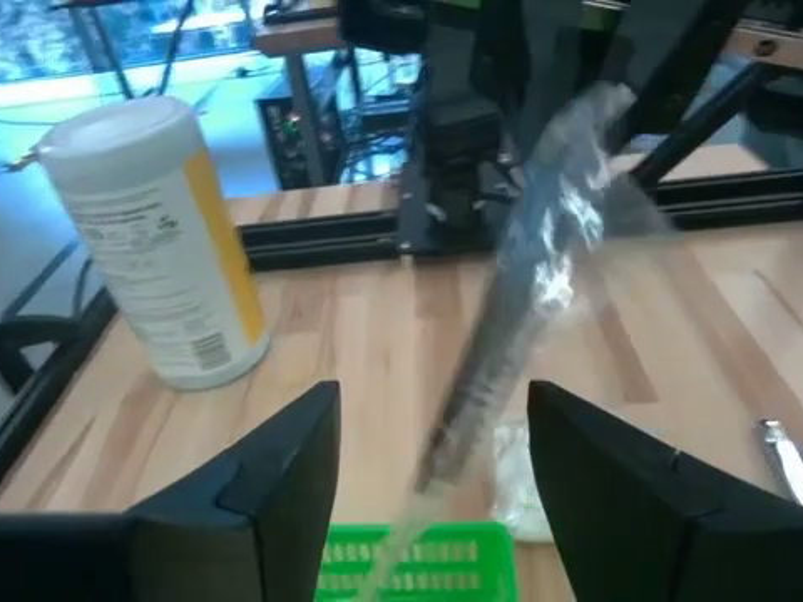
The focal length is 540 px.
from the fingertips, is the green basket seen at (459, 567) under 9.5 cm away no
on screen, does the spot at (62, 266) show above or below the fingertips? above
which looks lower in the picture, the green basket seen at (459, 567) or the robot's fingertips the green basket seen at (459, 567)
